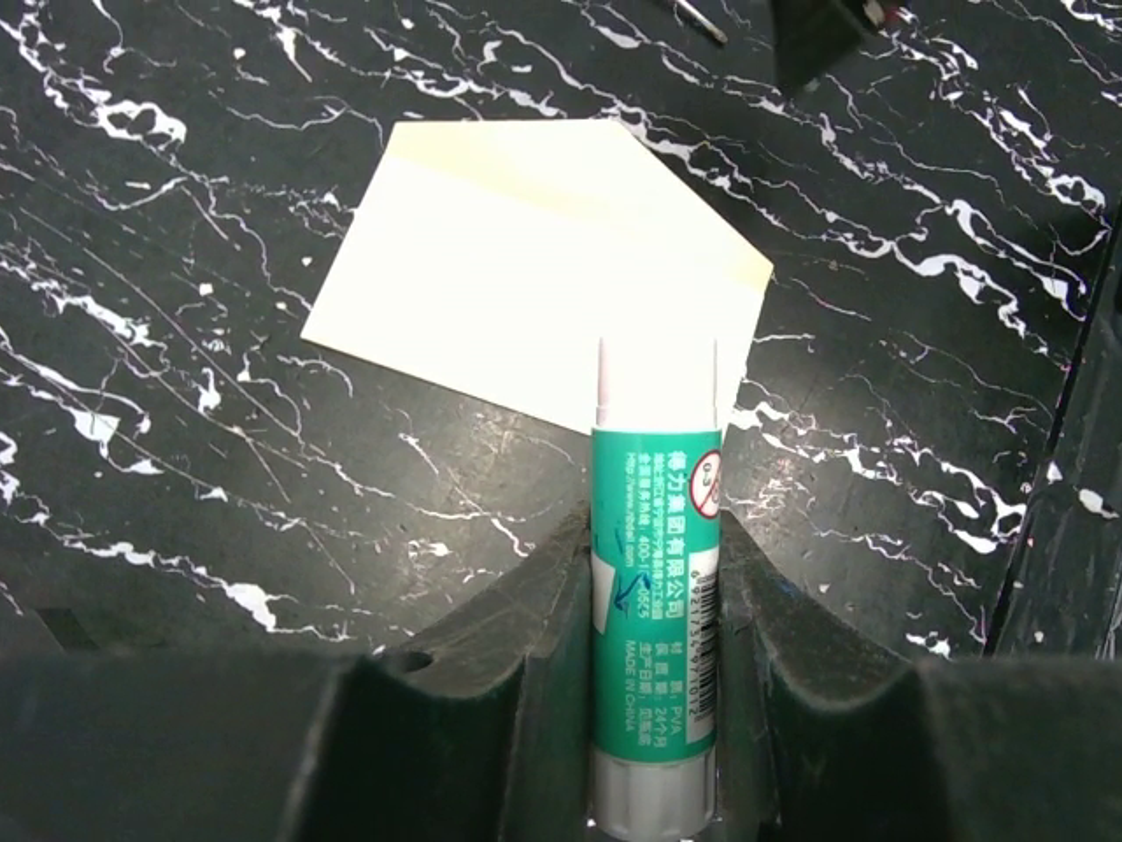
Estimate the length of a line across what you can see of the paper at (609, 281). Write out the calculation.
True size: about 22.1 cm
Opposite edges: (363, 199), (753, 329)
Size in the image = sqrt((753 - 363)^2 + (329 - 199)^2) = 411 px
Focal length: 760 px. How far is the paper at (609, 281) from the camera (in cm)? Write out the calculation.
Depth = focal length * true size / size in the image = 760 * 22.1 / 411 = 40.9 cm
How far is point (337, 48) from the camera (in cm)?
41.6
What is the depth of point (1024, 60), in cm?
52.3
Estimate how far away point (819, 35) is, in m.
0.37
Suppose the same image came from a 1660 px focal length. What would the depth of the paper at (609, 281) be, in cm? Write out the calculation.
Depth = focal length * true size / size in the image = 1660 * 22.1 / 411 = 89.3 cm
